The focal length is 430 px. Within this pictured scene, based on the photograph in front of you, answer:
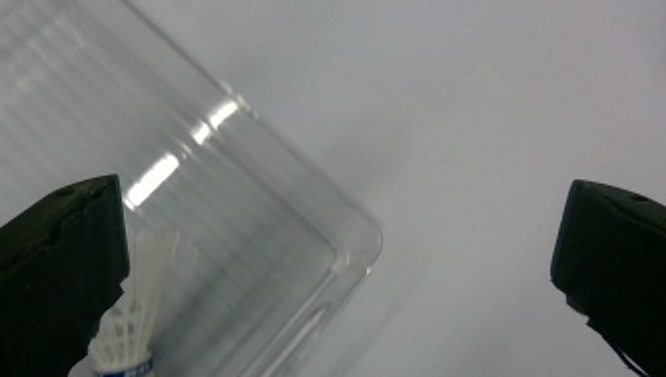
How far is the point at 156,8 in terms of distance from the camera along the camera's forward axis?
25.4 centimetres

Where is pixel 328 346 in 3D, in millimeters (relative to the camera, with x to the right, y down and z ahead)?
(-3, 81, 226)

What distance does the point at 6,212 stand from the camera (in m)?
0.215

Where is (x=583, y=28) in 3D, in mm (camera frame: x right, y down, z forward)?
(165, -106, 296)

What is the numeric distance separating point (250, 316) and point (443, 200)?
0.411 ft

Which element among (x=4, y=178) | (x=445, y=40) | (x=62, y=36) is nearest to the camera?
(x=4, y=178)

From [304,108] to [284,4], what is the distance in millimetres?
71

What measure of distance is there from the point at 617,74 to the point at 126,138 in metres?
0.308

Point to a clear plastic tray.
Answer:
[316,208]

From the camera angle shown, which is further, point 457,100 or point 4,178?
point 457,100

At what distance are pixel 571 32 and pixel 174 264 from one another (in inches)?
11.34

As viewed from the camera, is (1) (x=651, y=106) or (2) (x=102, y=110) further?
(1) (x=651, y=106)

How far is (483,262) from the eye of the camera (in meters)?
0.249

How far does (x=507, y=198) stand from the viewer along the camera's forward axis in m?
0.260

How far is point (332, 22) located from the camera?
0.884 feet

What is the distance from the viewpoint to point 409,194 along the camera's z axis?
25.1 cm

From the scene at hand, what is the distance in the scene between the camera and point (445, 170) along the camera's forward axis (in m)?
0.258

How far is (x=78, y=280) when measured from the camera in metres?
0.070
